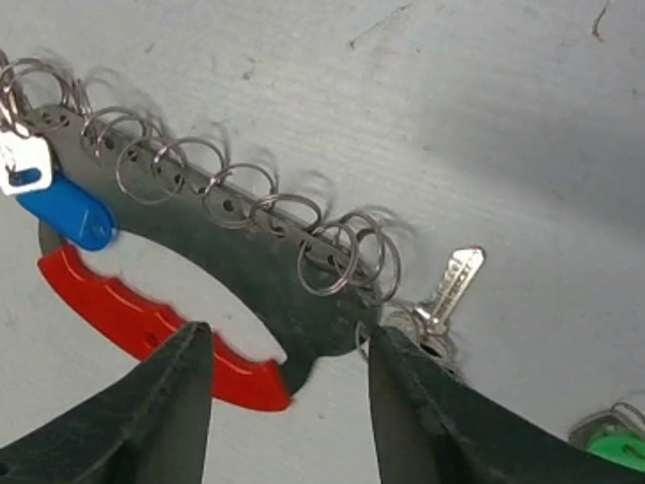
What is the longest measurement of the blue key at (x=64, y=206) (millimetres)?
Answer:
It comes to about 33 millimetres.
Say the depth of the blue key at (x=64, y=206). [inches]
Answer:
It's 10.4 inches away.
